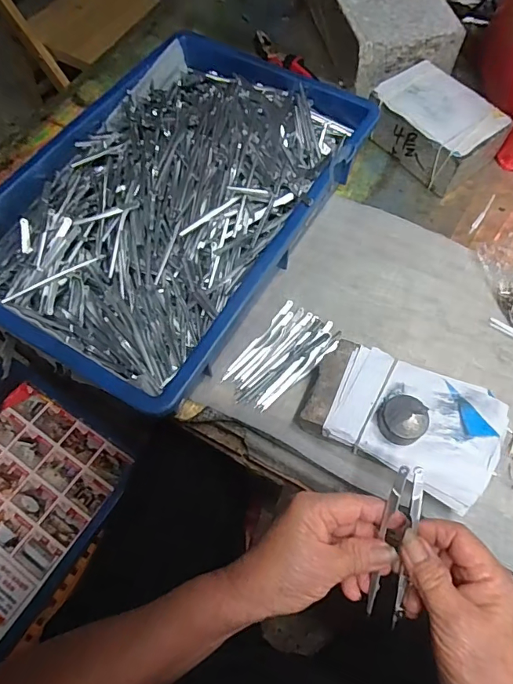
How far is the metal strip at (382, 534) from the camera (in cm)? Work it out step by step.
Edge pixels: (402, 465), (366, 610)
Actual span ~ 10.2 cm
Span in the image = sqrt((402 - 366)**2 + (610 - 465)**2) = 149 px
Focal length ~ 450 px
Distance = focal length * actual span / span in the image = 450 * 10.2 / 149 = 30.8 cm
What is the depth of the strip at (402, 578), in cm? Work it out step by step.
Edge pixels: (417, 466), (395, 626)
Actual span ~ 10.9 cm
Span in the image = sqrt((417 - 395)**2 + (626 - 466)**2) = 162 px
Distance = focal length * actual span / span in the image = 450 * 10.9 / 162 = 30.3 cm
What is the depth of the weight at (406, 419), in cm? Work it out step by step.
Edge pixels: (376, 419), (429, 419)
Actual span ~ 4.5 cm
Span in the image = 429 - 376 = 53 px
Distance = focal length * actual span / span in the image = 450 * 4.5 / 53 = 38.2 cm
